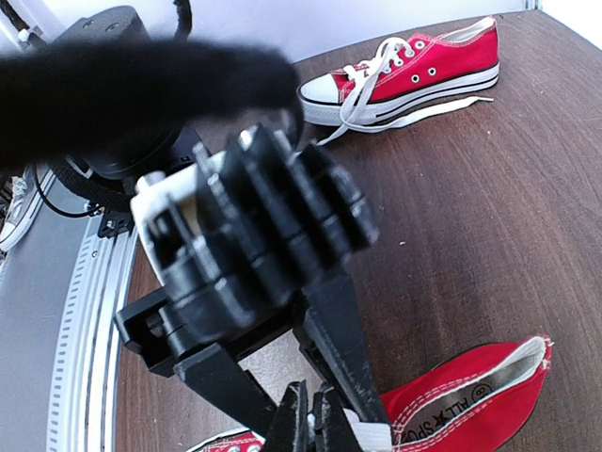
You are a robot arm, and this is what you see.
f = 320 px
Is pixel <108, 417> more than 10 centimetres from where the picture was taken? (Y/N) Y
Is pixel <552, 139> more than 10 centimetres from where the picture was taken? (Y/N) Y
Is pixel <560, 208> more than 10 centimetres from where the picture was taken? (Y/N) Y
